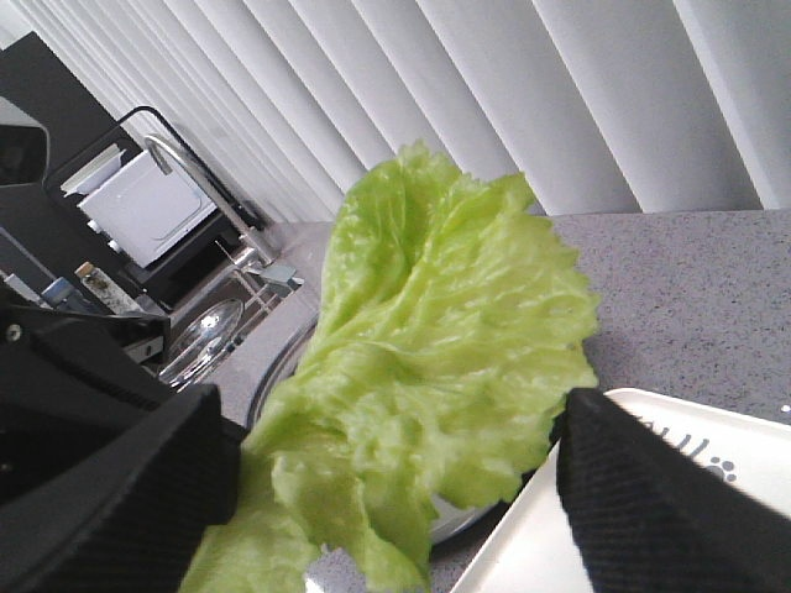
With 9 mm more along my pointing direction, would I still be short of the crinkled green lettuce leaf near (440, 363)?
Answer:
Yes
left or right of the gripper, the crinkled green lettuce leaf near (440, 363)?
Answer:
My answer: right.
